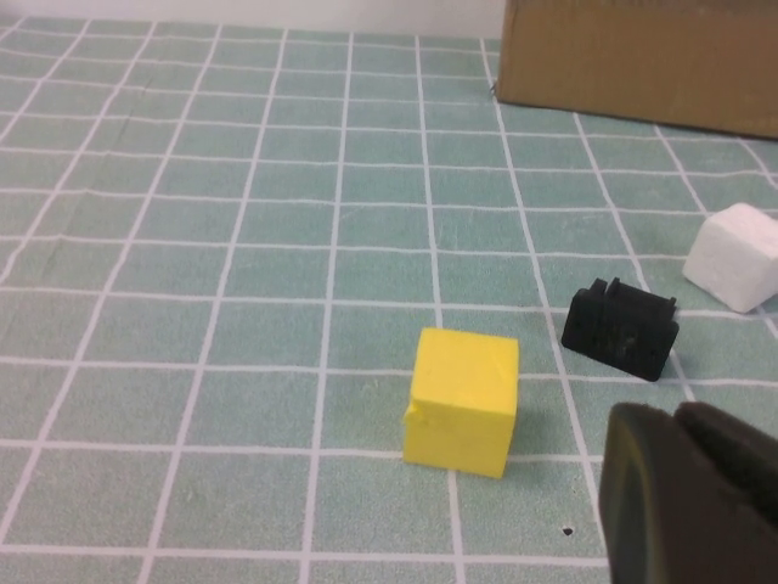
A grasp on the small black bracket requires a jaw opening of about 4.0 cm.
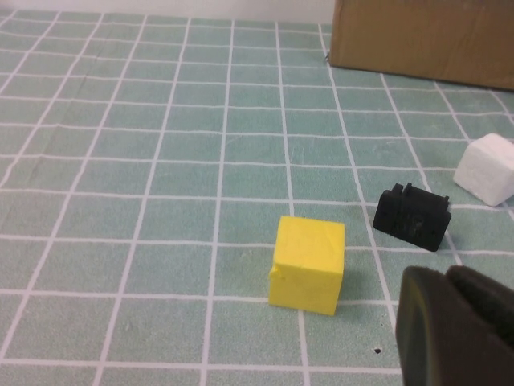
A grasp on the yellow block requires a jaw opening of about 3.5 cm.
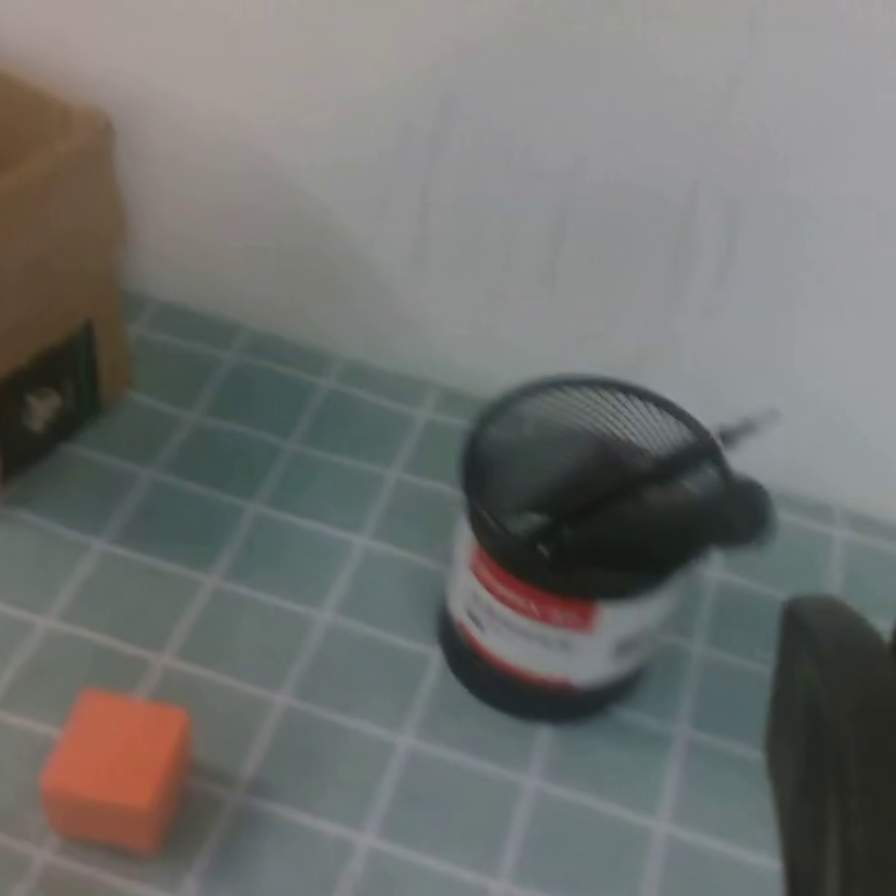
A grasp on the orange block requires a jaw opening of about 4.3 cm.
